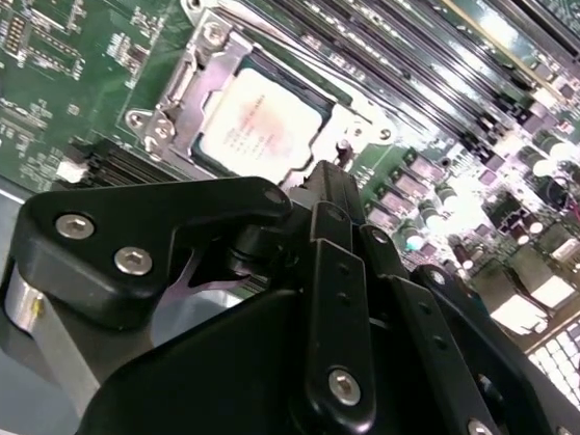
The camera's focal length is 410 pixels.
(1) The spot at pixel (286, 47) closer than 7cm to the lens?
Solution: No
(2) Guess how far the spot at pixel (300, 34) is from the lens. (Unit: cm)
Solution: 16.0cm
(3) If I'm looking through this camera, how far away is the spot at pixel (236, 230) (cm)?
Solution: 10.6cm
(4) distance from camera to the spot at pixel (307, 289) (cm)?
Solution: 8.5cm
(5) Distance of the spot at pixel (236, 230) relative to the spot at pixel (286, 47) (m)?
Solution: 0.092m
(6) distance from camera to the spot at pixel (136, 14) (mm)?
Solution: 161mm
